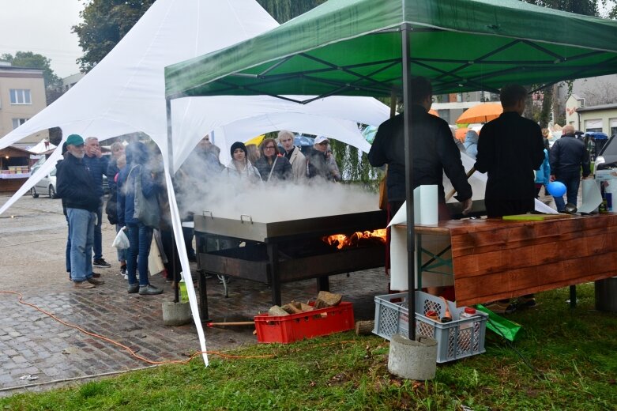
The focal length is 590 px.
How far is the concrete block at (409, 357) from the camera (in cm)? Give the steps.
Edges: (388, 357), (436, 357)
Physical size: about 30.9 cm
Size in the image = 436 - 388 = 48 px
Depth = focal length * physical size / size in the image = 590 * 30.9 / 48 = 379.8 cm
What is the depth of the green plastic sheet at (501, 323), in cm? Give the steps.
Edges: (475, 305), (521, 329)
Physical size: about 40.8 cm
Size in the image = sqrt((521 - 475)^2 + (329 - 305)^2) = 52 px
Depth = focal length * physical size / size in the image = 590 * 40.8 / 52 = 462.9 cm
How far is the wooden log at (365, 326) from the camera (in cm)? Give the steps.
Edges: (355, 327), (373, 327)
Physical size: about 16.5 cm
Size in the image = 373 - 355 = 18 px
Depth = focal length * physical size / size in the image = 590 * 16.5 / 18 = 540.8 cm
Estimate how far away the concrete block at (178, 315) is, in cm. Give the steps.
Edges: (162, 314), (191, 314)
Physical size: about 32.1 cm
Size in the image = 191 - 162 = 29 px
Depth = focal length * physical size / size in the image = 590 * 32.1 / 29 = 653.1 cm
